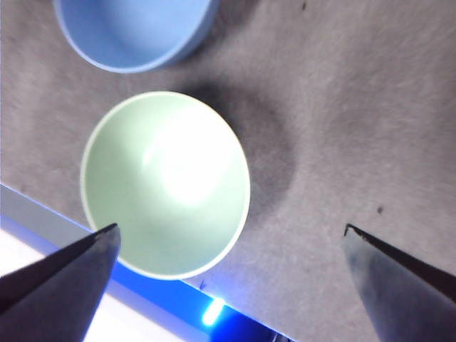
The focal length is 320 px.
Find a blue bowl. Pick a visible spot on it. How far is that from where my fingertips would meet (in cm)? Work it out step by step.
Where the fingertips would meet: pixel (233, 231), depth ≈ 13.4 cm
Blue bowl: pixel (132, 32), depth ≈ 28.7 cm
Ahead = object depth - fingertip depth = 28.7 - 13.4 = 15.3 cm
Right of the fingertips ≈ -9.0 cm
Down from the fingertips ≈ -14.8 cm
Total distance = √(ahead² + right² + down²) = √(15.3² + (-9.0)² + (-14.8)²) = 23.1 cm
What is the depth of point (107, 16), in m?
0.281
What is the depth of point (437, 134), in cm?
22.6
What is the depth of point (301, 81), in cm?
25.2
